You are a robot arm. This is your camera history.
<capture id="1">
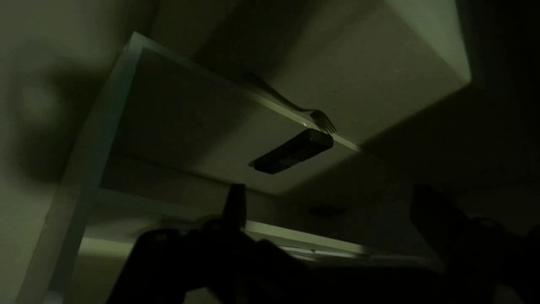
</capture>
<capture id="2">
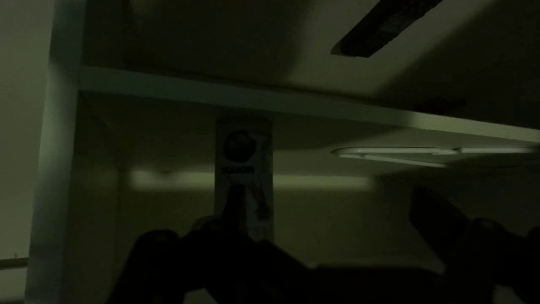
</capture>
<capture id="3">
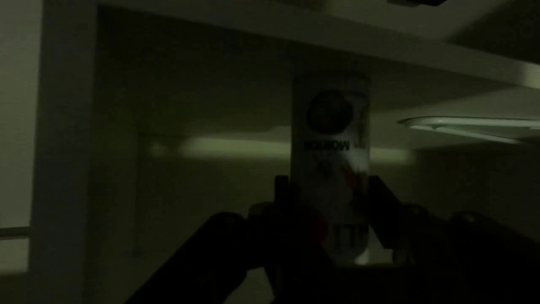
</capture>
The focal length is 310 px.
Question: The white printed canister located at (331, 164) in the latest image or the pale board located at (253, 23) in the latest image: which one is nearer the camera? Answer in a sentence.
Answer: For the white printed canister located at (331, 164) in the latest image versus the pale board located at (253, 23) in the latest image, closer to the camera is the pale board.

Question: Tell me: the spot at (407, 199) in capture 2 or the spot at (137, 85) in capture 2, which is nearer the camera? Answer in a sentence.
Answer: Of the spot at (137, 85) in capture 2 and the spot at (407, 199) in capture 2, the one nearer the lens is the spot at (137, 85) in capture 2.

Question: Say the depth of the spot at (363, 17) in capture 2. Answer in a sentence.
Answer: The z-distance from the camera to the spot at (363, 17) in capture 2 is 40.7cm.

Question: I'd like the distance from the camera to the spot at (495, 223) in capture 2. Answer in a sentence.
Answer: The spot at (495, 223) in capture 2 lies at roughly 11.6cm from the camera.

